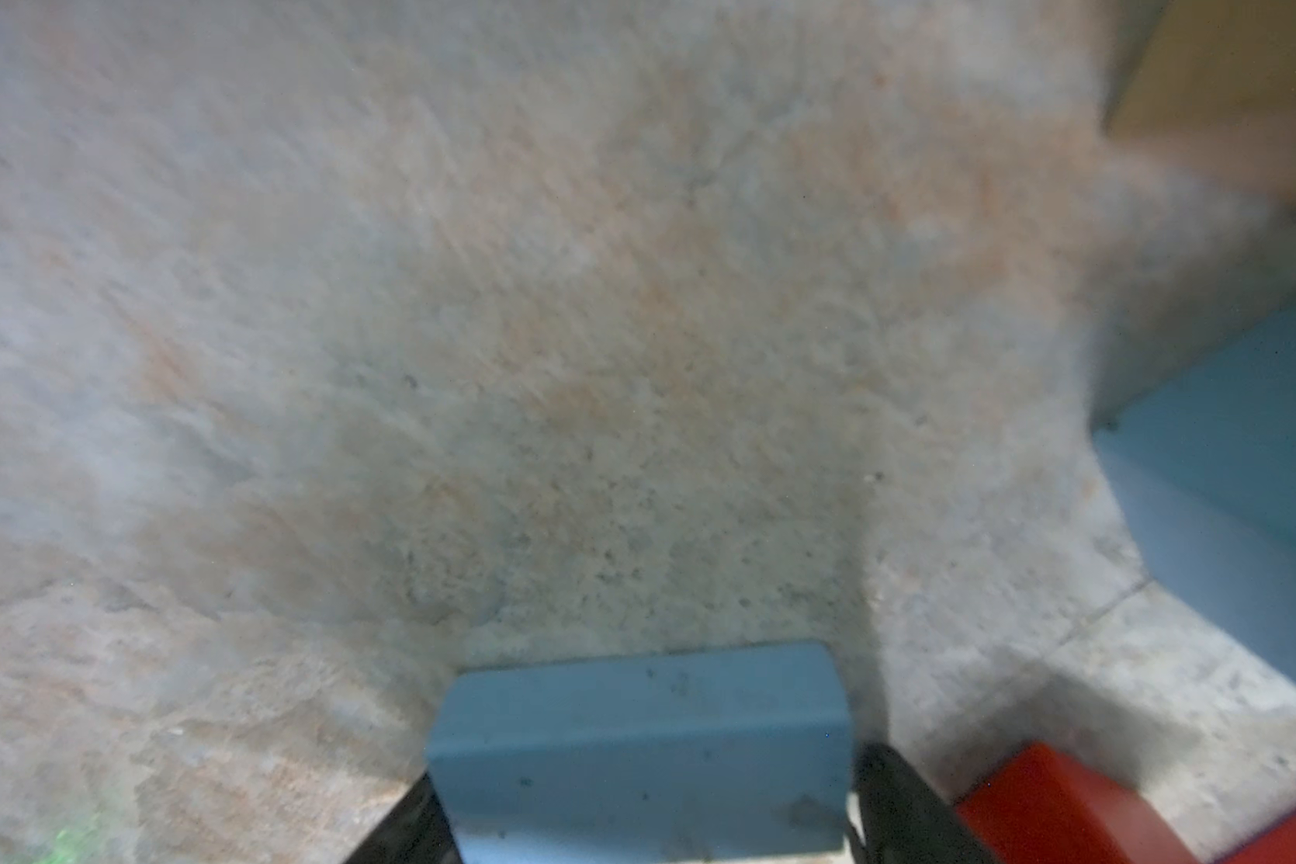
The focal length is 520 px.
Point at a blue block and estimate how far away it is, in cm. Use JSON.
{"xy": [626, 761], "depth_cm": 7.4}
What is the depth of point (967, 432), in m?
0.07
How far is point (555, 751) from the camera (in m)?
0.07
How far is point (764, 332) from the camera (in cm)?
6.5
